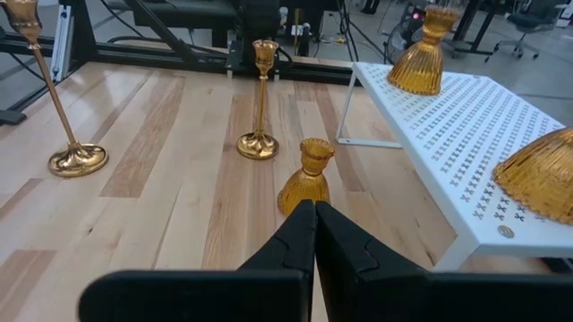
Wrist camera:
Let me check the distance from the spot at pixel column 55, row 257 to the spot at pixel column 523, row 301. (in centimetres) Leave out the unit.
34.9
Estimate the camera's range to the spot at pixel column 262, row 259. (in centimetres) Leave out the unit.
6.3
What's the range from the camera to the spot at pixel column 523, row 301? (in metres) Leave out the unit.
0.036
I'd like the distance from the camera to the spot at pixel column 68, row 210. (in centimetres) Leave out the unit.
31.4
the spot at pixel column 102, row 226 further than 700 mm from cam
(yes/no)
no
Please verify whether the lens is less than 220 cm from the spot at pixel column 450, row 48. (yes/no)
no
